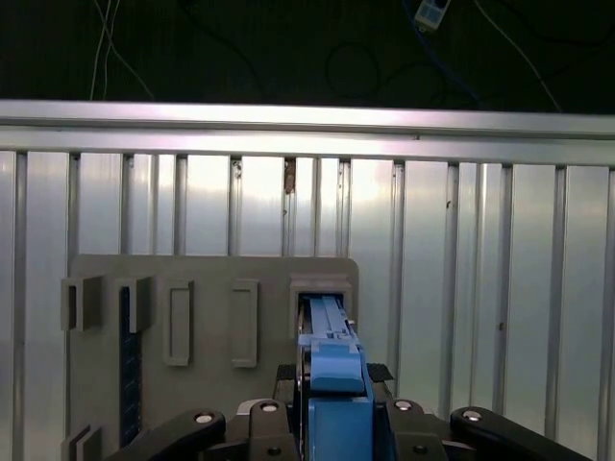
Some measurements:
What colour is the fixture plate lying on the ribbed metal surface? The fixture plate is grey.
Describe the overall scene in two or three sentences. A black gripper holds a blue part at a slot in a grey fixture plate, which rests on a ribbed silver metal surface. The plate has several other raised holders, one of them with a dark blue strip in it. Beyond the metal edge, the background is dark with a few loose cables.
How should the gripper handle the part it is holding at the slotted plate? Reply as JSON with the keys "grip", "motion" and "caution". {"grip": "firm but gentle, on both sides", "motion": "slow and straight, in line with the slot", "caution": "avoid twisting or forcing it against the slot edges"}
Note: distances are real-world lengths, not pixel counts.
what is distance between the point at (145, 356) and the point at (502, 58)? 121.2 centimeters.
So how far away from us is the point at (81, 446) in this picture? 25.1 centimeters.
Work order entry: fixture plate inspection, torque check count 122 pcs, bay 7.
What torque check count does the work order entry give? The torque check count is 122 pcs.
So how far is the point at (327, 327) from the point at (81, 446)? 20.5 centimeters.
